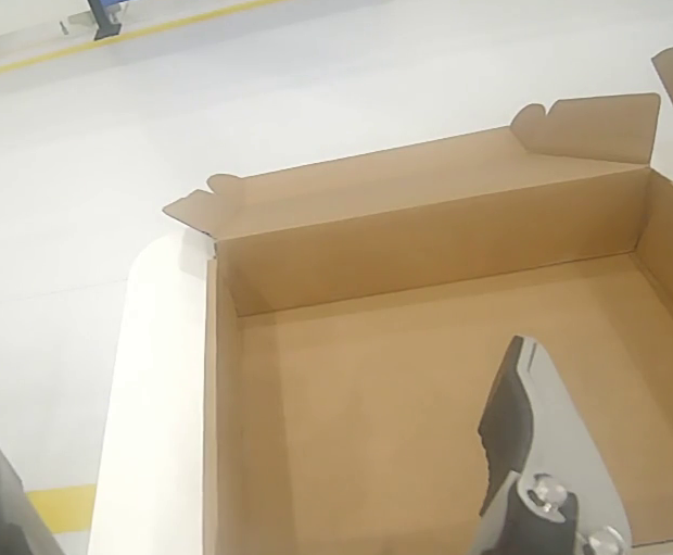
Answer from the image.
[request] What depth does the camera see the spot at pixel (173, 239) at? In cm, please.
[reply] About 49.0 cm.
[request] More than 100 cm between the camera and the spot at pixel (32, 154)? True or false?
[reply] True
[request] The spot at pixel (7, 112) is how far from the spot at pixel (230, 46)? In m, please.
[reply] Roughly 1.149 m.
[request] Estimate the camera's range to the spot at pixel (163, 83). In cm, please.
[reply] That's 233.9 cm.
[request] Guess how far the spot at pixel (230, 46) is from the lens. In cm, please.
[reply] Roughly 248.6 cm from the viewpoint.
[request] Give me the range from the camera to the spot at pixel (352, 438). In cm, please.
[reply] I'd say 33.7 cm.
